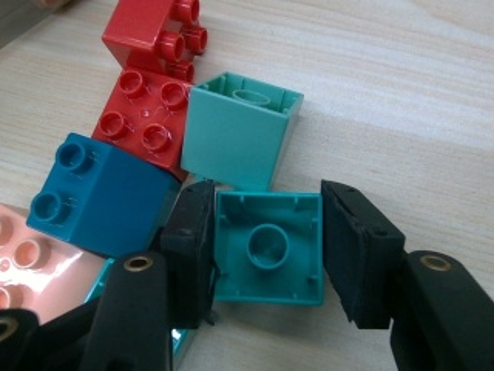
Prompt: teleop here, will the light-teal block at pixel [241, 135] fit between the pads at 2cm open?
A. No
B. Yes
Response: A

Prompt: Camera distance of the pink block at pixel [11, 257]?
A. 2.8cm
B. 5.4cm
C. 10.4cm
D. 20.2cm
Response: C

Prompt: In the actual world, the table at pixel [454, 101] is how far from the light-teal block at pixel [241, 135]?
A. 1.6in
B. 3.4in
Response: B

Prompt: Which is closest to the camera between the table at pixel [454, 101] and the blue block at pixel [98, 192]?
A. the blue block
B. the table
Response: A

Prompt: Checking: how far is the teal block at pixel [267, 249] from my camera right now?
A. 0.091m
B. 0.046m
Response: A

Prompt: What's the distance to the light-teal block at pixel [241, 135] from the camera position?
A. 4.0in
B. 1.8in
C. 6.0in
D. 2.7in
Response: A

